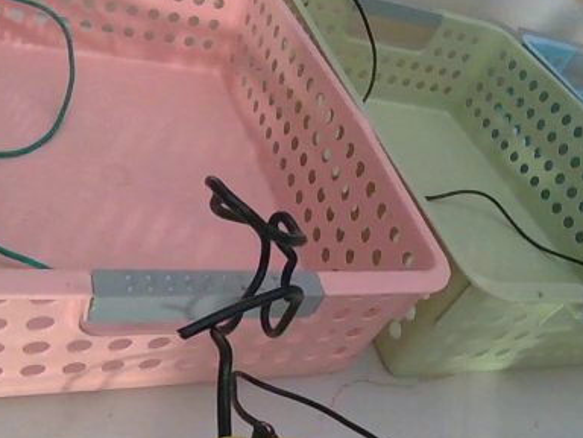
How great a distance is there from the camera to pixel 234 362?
0.248 m

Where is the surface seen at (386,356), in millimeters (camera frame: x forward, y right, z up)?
(301, 47, -69)

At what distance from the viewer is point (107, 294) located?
172mm

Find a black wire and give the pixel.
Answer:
(539, 247)

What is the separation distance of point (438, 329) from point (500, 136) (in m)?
0.280

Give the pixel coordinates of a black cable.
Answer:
(251, 285)

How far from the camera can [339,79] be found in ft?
1.114

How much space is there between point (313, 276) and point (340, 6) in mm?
299

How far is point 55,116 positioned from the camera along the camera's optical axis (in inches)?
13.81

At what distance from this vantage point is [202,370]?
0.246 metres

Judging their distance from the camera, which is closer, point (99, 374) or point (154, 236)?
point (99, 374)

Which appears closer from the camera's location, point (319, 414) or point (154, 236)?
point (319, 414)

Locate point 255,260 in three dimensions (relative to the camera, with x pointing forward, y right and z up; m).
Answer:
(0.323, -0.020, -0.023)

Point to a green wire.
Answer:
(6,154)

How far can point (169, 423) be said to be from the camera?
239 millimetres

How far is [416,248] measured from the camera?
0.844ft

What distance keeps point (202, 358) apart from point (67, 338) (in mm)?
58

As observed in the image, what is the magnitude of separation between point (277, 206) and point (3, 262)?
161 mm

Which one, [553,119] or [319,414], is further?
[553,119]

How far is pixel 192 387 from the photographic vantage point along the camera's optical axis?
256 millimetres
